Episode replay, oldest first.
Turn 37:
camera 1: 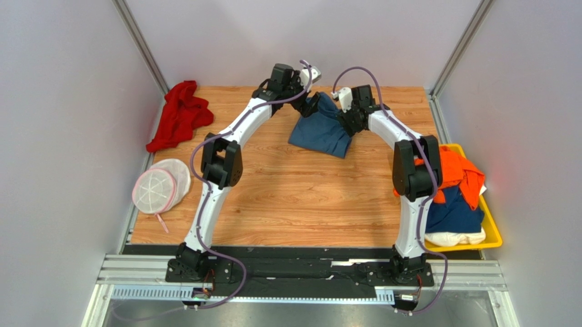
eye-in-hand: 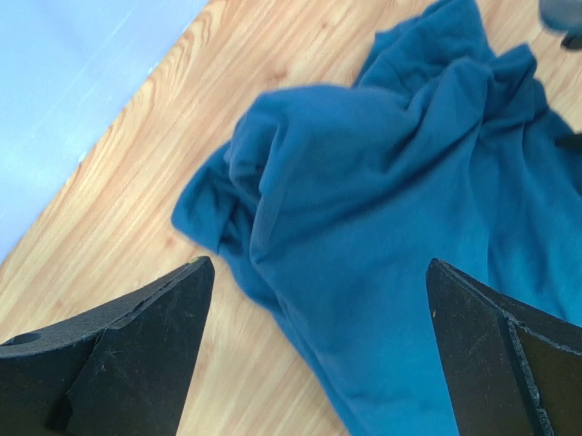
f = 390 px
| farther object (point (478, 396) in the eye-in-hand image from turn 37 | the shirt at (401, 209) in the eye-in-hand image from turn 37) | The shirt at (401, 209) in the eye-in-hand image from turn 37. |
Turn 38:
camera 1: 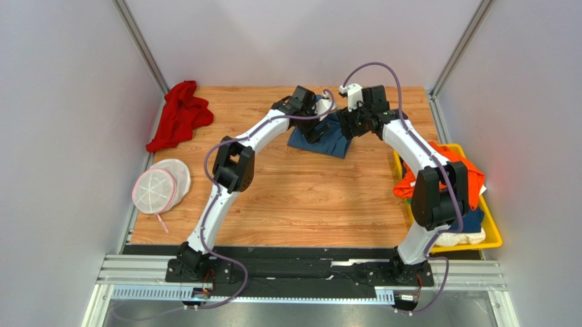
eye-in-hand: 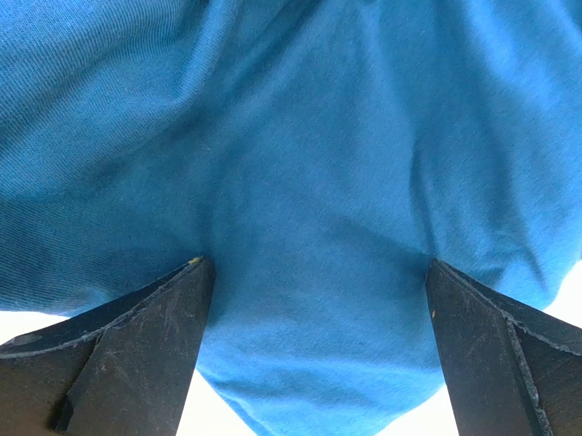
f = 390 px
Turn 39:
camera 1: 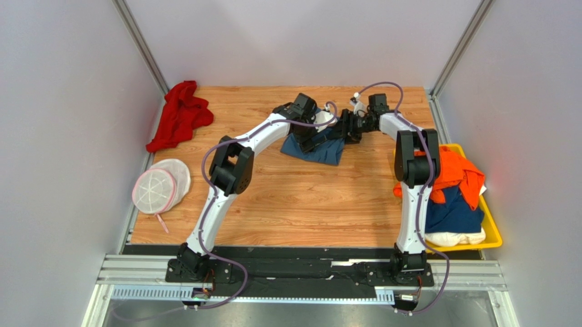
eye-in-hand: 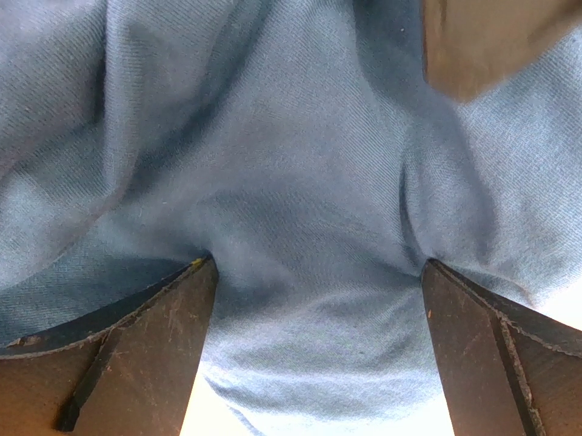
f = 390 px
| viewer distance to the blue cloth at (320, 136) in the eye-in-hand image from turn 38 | 13cm. |
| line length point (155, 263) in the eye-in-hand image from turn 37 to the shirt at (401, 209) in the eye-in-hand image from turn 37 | 18cm. |
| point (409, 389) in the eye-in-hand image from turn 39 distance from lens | 16cm. |
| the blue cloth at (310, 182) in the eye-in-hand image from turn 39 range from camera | 13cm. |
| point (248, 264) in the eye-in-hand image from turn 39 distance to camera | 14cm. |
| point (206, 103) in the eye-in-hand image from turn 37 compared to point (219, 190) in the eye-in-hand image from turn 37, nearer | Point (219, 190) in the eye-in-hand image from turn 37. |
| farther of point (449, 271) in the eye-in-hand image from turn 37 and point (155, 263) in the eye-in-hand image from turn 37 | Point (155, 263) in the eye-in-hand image from turn 37. |
